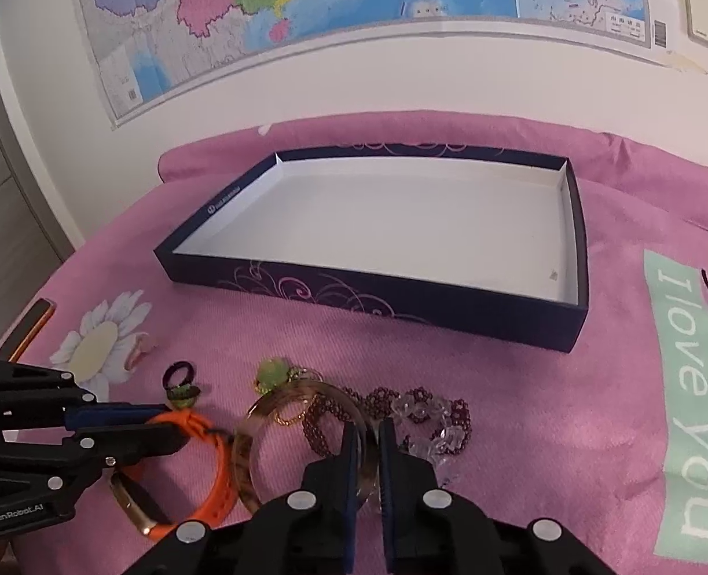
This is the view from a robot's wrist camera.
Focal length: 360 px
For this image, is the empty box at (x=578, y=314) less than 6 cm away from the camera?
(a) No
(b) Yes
a
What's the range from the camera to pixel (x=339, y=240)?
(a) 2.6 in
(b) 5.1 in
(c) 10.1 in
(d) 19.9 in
c
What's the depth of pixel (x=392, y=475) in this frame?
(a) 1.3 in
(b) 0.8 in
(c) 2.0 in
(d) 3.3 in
d
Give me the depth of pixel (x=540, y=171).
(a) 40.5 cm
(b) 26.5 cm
b
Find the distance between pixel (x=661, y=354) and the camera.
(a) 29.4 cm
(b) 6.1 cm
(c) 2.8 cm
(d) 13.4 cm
d
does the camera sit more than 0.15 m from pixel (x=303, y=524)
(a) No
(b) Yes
a
